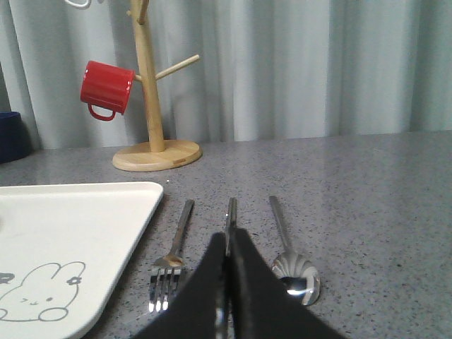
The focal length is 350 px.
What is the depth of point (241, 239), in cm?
10.5
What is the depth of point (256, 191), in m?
0.442
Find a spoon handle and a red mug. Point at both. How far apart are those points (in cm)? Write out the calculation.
Spoon handle: pixel (273, 200), depth ~ 41.1 cm
Red mug: pixel (107, 82), depth ~ 51.4 cm
Offset in the image plane ~ 28.1 cm
Depth offset = 51.4 - 41.1 = 10.3 cm
Distance = sqrt(offset in the image plane**2 + depth offset**2) = sqrt(28.1**2 + 10.3**2) = 29.9 cm
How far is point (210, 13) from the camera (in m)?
0.621
